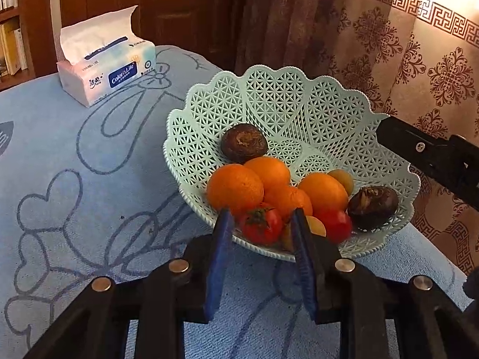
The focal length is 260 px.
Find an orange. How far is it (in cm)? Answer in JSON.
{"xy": [235, 188], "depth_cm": 16.7}
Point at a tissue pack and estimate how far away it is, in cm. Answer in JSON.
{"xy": [107, 69], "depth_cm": 28.0}
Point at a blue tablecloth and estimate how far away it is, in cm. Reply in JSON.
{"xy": [52, 209], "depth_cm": 16.8}
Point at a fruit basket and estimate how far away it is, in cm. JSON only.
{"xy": [285, 99], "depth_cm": 29.1}
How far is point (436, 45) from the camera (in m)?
0.413
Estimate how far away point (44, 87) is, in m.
0.293
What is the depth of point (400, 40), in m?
0.528
